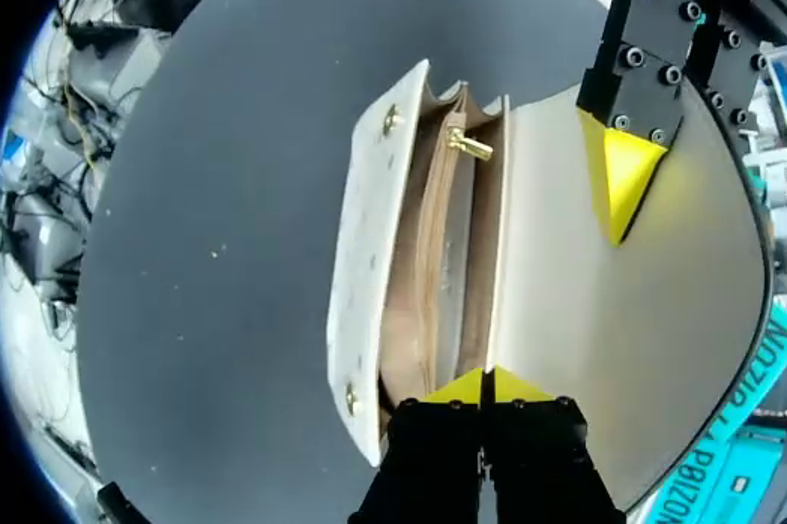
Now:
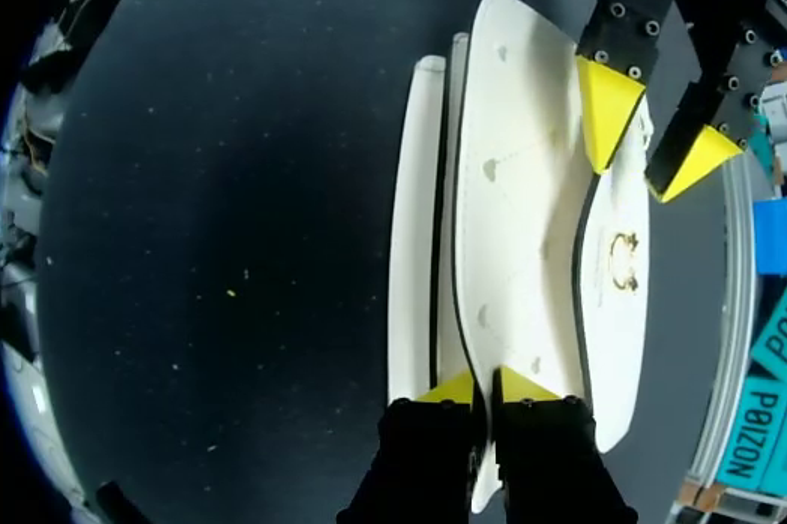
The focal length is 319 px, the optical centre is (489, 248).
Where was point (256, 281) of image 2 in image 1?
[230, 252]
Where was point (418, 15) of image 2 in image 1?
[349, 100]
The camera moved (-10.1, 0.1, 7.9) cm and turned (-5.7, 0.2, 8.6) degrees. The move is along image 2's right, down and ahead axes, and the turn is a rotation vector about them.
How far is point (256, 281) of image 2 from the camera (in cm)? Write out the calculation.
Match in image 1: (230, 252)
Lens distortion: too large to triangulate
Depth: about 10.2 cm
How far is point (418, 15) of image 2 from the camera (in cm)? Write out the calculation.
Match in image 1: (349, 100)
Lens distortion: too large to triangulate
Depth: about 14.2 cm
